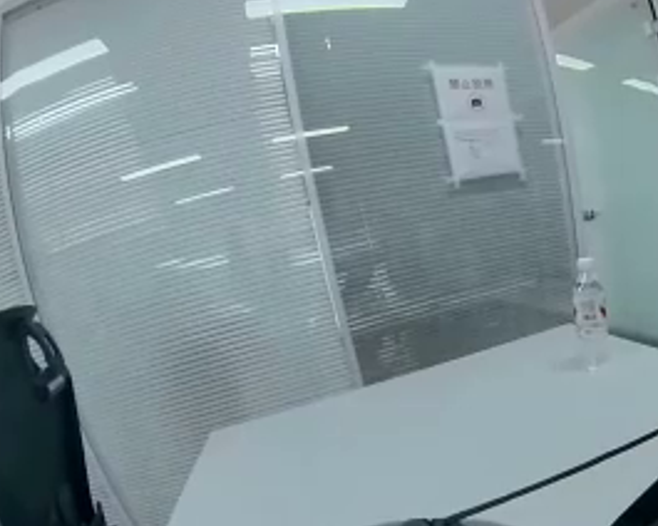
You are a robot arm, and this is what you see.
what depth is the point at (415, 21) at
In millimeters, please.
About 1370 millimeters.
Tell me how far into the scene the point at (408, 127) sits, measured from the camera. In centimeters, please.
I'd say 137.5 centimeters.
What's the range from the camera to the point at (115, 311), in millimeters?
The point at (115, 311) sits about 1307 millimeters away.
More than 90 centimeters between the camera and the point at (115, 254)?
Yep.
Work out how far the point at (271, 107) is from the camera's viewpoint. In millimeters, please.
The point at (271, 107) sits about 1338 millimeters away.
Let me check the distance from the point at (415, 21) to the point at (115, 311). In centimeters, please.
That's roughly 152.8 centimeters.
